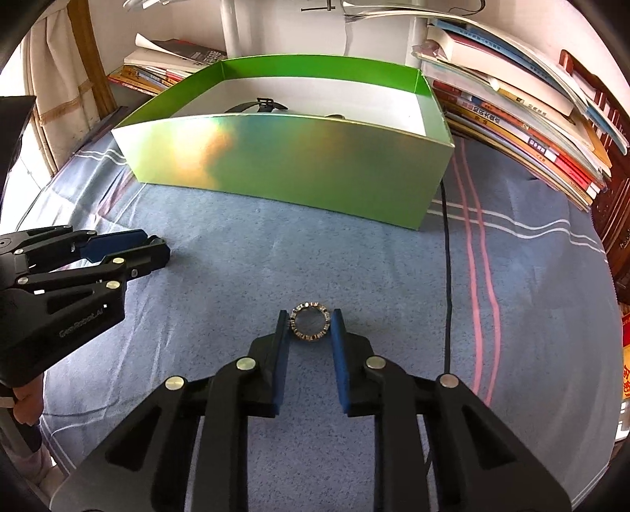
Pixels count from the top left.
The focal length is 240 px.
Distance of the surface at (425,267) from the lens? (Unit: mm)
About 148 millimetres from the camera.
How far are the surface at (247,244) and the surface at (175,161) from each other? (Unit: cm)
Around 9.8 centimetres, point to point.
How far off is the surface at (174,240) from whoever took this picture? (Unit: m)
The surface at (174,240) sits about 0.164 metres away.
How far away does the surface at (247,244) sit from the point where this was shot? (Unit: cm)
I'd estimate 16.0 centimetres.
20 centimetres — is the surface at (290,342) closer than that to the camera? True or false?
True.
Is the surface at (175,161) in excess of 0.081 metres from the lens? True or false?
True.
